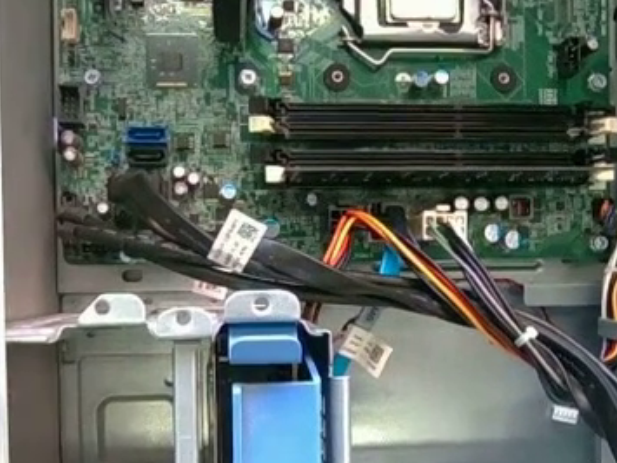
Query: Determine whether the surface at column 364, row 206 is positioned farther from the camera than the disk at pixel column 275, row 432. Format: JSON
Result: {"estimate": true}
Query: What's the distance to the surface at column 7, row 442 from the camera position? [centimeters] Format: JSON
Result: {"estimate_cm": 13.9}
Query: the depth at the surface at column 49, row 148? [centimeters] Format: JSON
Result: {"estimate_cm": 28.1}
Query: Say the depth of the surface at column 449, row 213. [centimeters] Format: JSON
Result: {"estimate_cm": 29.5}
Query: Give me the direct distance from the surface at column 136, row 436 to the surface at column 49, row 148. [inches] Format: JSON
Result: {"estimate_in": 5.1}
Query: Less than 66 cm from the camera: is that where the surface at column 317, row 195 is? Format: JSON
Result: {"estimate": true}
